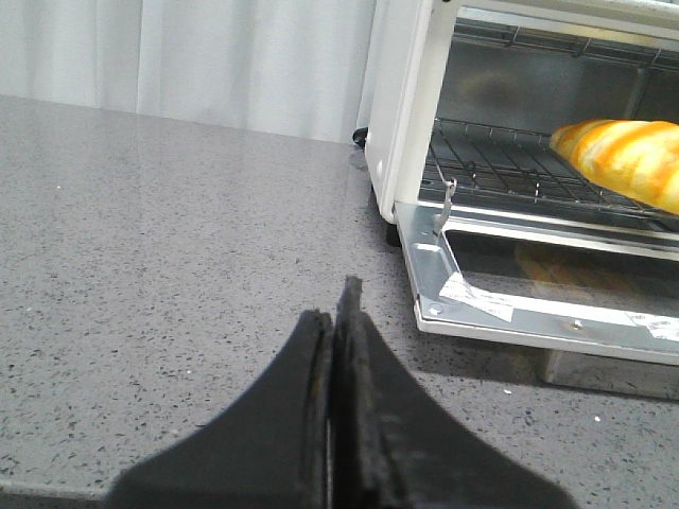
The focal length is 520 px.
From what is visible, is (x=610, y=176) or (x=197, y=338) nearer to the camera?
(x=197, y=338)

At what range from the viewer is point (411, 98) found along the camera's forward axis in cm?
36.5

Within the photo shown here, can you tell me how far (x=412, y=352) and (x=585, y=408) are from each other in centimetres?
9.0

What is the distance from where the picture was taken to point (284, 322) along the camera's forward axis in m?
0.300

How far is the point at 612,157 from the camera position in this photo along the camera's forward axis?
1.213ft

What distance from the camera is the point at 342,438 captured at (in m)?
0.092

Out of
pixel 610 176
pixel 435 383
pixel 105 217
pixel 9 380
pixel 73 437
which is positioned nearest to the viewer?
pixel 73 437

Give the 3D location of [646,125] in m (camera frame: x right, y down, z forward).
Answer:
(0.220, -0.076, 0.376)

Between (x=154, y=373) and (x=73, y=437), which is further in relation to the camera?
(x=154, y=373)

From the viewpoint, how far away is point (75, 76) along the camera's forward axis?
73.2cm

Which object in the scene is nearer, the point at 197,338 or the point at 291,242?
the point at 197,338

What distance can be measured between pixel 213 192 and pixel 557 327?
0.332m

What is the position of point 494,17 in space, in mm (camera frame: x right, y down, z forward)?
(102, -141, 346)

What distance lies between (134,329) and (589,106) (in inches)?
21.32

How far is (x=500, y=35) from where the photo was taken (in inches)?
20.61

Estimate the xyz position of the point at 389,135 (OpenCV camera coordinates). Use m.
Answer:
(0.038, -0.074, 0.400)

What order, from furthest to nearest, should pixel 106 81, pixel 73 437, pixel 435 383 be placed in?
1. pixel 106 81
2. pixel 435 383
3. pixel 73 437

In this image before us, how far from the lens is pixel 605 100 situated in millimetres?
592

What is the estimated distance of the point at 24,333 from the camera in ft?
0.849

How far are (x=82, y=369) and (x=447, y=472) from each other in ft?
0.738

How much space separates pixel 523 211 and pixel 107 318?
31.6cm

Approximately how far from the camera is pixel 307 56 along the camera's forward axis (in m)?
0.731

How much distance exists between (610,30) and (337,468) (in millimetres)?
380
